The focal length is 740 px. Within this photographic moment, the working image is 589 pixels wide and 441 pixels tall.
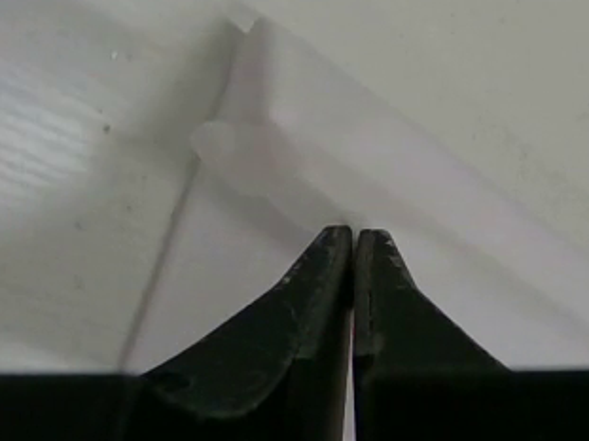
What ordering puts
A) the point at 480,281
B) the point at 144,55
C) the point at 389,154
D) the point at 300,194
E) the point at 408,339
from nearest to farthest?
1. the point at 408,339
2. the point at 144,55
3. the point at 300,194
4. the point at 389,154
5. the point at 480,281

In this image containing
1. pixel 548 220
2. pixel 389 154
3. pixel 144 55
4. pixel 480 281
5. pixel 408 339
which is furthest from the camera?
pixel 548 220

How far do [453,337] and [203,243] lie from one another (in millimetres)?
167

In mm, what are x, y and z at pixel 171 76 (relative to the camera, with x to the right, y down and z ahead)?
(-39, -46, 240)

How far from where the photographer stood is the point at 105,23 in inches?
8.87

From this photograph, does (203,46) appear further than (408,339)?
Yes

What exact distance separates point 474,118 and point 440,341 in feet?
0.89

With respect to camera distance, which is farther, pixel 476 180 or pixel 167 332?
pixel 476 180

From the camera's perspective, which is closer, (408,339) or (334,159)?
(408,339)

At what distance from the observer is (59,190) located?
219 millimetres

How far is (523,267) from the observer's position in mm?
367

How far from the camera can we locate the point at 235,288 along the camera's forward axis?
25.7 cm

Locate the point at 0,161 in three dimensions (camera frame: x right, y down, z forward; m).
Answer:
(-0.079, -0.016, 0.208)

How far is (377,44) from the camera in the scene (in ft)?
0.98

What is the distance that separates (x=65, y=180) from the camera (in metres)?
0.22

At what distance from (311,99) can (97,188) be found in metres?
0.08

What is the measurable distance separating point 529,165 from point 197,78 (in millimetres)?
199

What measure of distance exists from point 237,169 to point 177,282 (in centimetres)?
4.3

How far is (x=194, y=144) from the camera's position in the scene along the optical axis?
24.6 cm

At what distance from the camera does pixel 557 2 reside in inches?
15.39

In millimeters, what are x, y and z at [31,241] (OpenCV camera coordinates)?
(-72, 5, 214)

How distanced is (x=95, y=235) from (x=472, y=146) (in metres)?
0.19

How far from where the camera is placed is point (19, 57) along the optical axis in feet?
0.69
